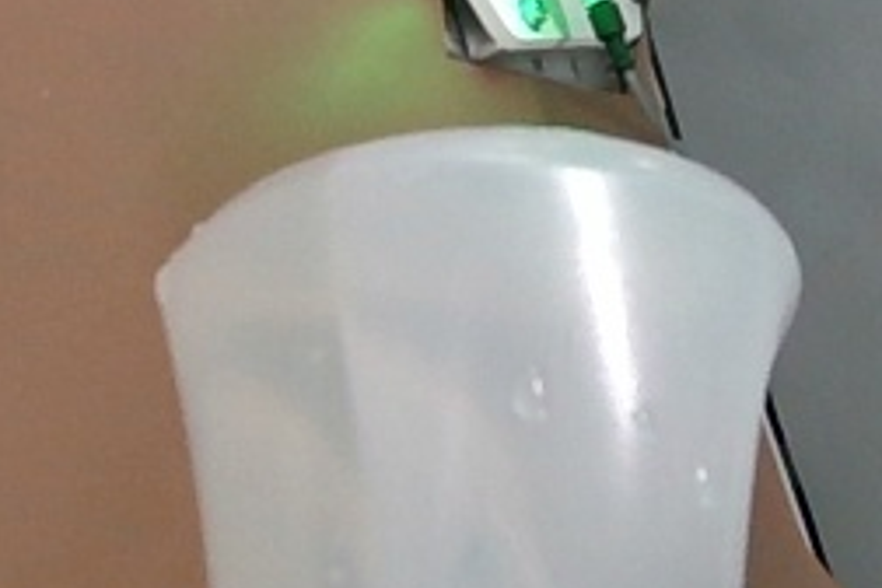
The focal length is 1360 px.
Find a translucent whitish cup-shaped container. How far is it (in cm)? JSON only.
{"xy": [474, 358], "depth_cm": 11.8}
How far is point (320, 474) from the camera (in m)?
0.118
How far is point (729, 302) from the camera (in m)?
0.132
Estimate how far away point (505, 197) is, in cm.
12.4
